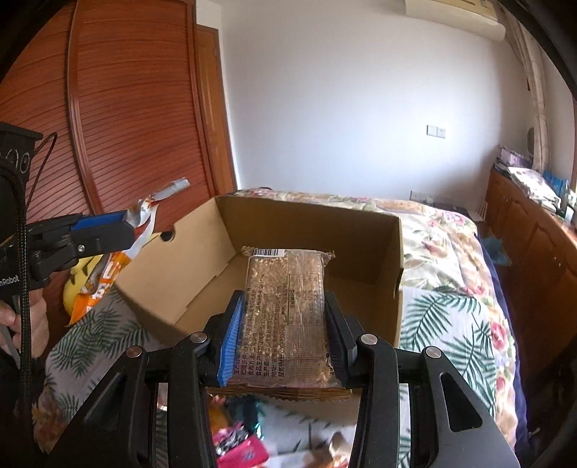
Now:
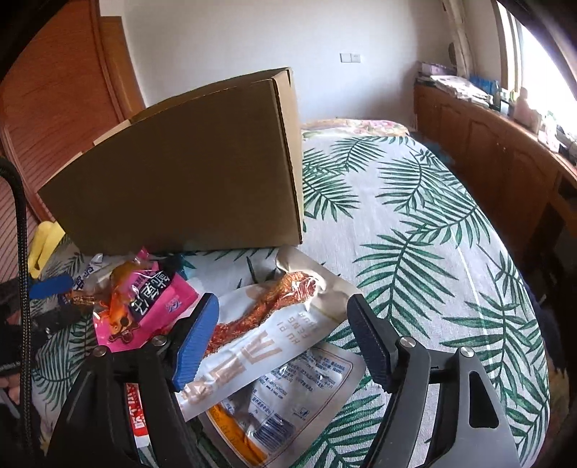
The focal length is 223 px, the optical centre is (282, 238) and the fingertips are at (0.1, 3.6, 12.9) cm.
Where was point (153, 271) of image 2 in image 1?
[236, 428]
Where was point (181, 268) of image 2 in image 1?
[256, 419]
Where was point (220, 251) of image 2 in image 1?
[289, 409]
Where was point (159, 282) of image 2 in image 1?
[239, 436]
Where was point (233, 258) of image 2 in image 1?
[298, 420]
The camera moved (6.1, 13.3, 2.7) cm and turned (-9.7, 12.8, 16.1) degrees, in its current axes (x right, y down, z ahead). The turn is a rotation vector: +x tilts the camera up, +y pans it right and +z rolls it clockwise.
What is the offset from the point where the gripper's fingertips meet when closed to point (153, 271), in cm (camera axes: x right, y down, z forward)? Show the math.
Match in image 1: (236, 428)
Lens distortion: too large to triangulate
Depth by eye ≈ 13.8 cm
Right of the camera ≈ -9.2 cm
Down from the camera ≈ 2.3 cm
From the fingertips = (right, down, depth) - fingertips = (-9.2, 2.3, 13.8) - (0.1, 3.6, 12.9) = (-9.3, -1.3, 0.9) cm
Would the fingertips close on that exact spot? no
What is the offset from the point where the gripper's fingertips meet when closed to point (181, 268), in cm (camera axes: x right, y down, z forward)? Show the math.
Match in image 1: (256, 419)
Lens distortion: too large to triangulate
Depth by eye ≈ 16.0 cm
Right of the camera ≈ -7.9 cm
Down from the camera ≈ 2.3 cm
From the fingertips = (right, down, depth) - fingertips = (-7.9, 2.3, 16.0) - (0.1, 3.6, 12.9) = (-8.0, -1.3, 3.1) cm
Would the fingertips close on that exact spot? no
